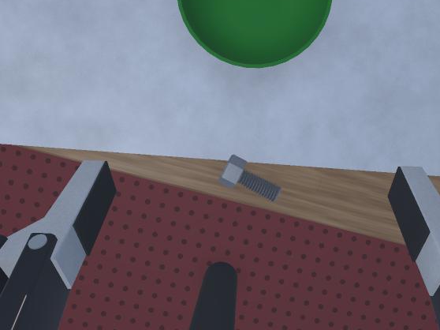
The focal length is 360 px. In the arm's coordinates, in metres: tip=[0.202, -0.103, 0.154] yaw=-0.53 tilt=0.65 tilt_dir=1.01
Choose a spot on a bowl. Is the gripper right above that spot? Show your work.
Bowl: at (255, 3)
Where the gripper would land if lowered vertically: (248, 150)
Error right in the image ~ 0.004 m
Error up in the image ~ 0.136 m
Image right, in the arm's axes = (cos(yaw), sin(yaw)) = (cos(-0.53), sin(-0.53)) = (0.863, -0.506)
Image up, in the arm's axes = (-sin(yaw), cos(yaw)) = (0.506, 0.863)
Move = error right * image right + error up * image up = 0.004 * (0.863, -0.506) + 0.136 * (0.506, 0.863) = (0.072, 0.115) m
Target = tip + move = (0.202, -0.103) + (0.072, 0.115) = (0.274, 0.012) m
Length of the move = sqrt(0.072**2 + 0.115**2) = 0.136 m
Lined up (within 0.02 m)? 0.136 >= 0.02, so no
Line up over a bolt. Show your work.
Bolt: at (249, 179)
Where the gripper would land if lowered vertically: (248, 150)
Error right in the image ~ 0.001 m
Error up in the image ~ -0.025 m
Image right, in the arm's axes = (cos(yaw), sin(yaw)) = (cos(-0.53), sin(-0.53)) = (0.863, -0.506)
Image up, in the arm's axes = (-sin(yaw), cos(yaw)) = (0.506, 0.863)
Move = error right * image right + error up * image up = 0.001 * (0.863, -0.506) + (-0.025) * (0.506, 0.863) = (-0.012, -0.022) m
Target = tip + move = (0.202, -0.103) + (-0.012, -0.022) = (0.190, -0.125) m
Length of the move = sqrt((-0.012)**2 + (-0.022)**2) = 0.025 m
Already lined up (within 0.02 m)? 0.025 >= 0.02, so no
